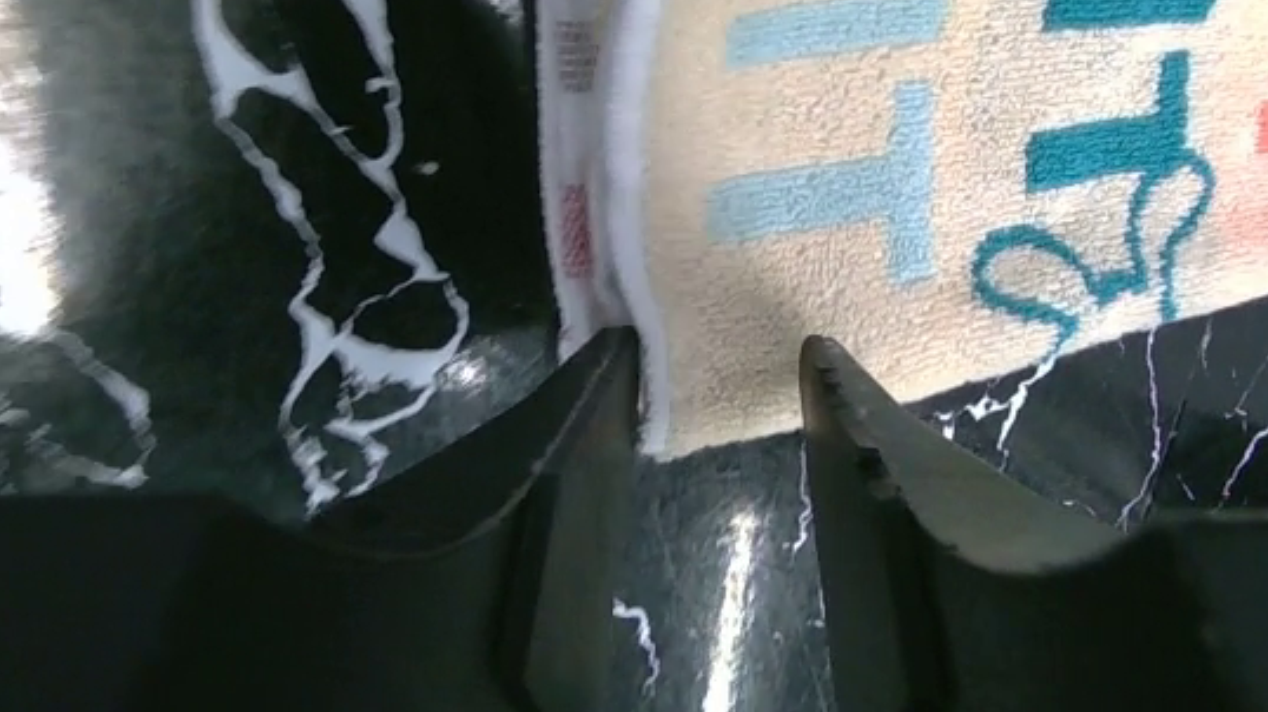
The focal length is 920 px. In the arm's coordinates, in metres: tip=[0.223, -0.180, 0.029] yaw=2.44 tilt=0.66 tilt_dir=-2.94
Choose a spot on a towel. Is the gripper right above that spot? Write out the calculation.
Towel: pixel (1005, 17)
Where the gripper would land: (717, 358)
Offset right in the picture ≈ 0.050 m
Offset up in the picture ≈ 0.053 m
Picture right, in the arm's axes = (cos(yaw), sin(yaw)) = (cos(2.44), sin(2.44)) = (-0.764, 0.645)
Picture up, in the arm's axes = (-sin(yaw), cos(yaw)) = (-0.645, -0.764)
Move = offset right × picture right + offset up × picture up = 0.050 × (-0.764, 0.645) + 0.053 × (-0.645, -0.764) = (-0.072, -0.008) m
Goal = tip + move = (0.223, -0.180) + (-0.072, -0.008) = (0.151, -0.188) m
Distance to move = √((-0.072)² + (-0.008)²) = 0.072 m
Lined up (within 0.02 m)? 0.072 ≥ 0.02, so no
